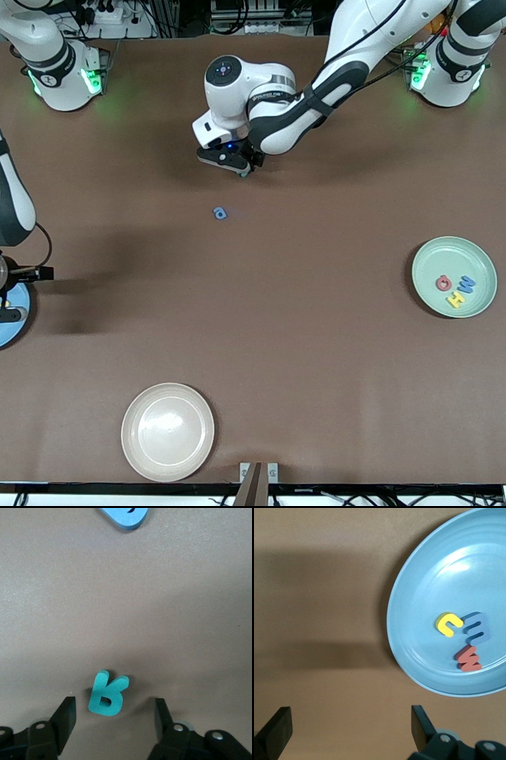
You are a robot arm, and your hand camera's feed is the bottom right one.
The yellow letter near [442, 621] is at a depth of 0.220 m.
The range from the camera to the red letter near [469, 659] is 0.243 m.
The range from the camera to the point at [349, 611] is 0.217 m.
